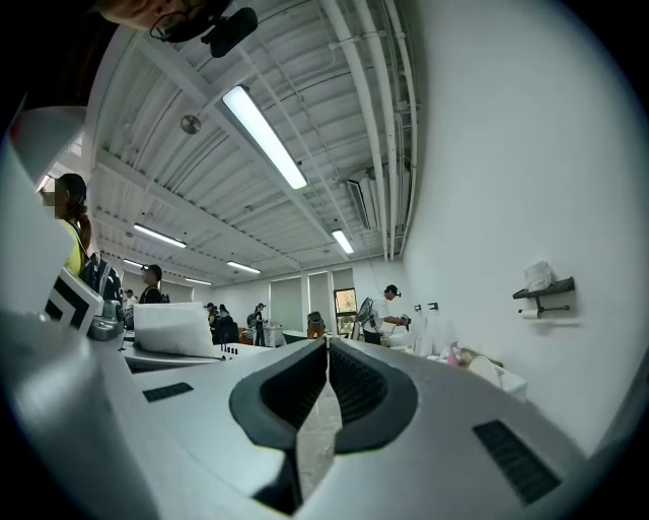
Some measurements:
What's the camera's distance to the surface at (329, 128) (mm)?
1445mm
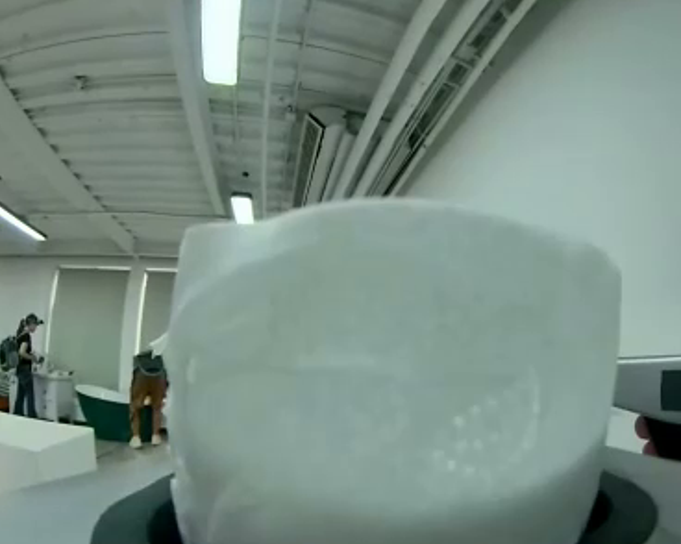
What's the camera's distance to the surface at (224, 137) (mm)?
2430mm
